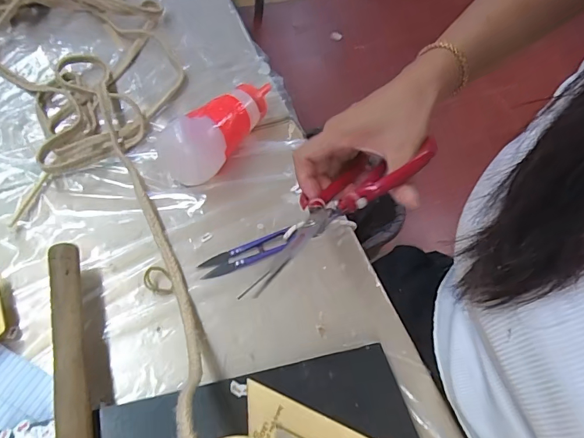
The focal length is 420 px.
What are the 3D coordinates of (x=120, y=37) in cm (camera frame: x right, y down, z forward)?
(-23.1, -24.3, 54.5)

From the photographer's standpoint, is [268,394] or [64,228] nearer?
[268,394]

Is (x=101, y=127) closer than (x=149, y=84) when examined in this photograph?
Yes

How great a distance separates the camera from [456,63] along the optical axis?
13.54 inches

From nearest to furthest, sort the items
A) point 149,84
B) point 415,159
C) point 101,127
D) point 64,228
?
1. point 415,159
2. point 64,228
3. point 101,127
4. point 149,84

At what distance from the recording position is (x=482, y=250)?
9.49 inches

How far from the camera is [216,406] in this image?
1.001ft

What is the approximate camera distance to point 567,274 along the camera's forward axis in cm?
20.8

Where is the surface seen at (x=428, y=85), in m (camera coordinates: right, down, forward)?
(0.106, -0.105, 0.336)

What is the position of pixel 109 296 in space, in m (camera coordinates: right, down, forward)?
(-0.163, 0.069, 0.362)

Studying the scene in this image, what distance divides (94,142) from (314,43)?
1.473 metres

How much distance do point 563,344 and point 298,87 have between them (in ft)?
5.321

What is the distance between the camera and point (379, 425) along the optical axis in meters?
0.313

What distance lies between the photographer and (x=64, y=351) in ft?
0.990

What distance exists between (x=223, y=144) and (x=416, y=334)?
0.840 ft

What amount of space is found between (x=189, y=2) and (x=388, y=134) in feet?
1.453

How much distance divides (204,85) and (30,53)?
0.241 m

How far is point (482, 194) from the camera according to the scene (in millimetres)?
257

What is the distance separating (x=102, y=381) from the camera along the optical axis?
1.075 feet

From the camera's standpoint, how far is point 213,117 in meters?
0.416

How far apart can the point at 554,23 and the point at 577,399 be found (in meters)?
0.307

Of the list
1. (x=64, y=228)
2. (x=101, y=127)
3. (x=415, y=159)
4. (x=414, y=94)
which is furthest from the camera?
(x=101, y=127)

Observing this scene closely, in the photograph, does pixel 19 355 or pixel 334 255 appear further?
pixel 334 255
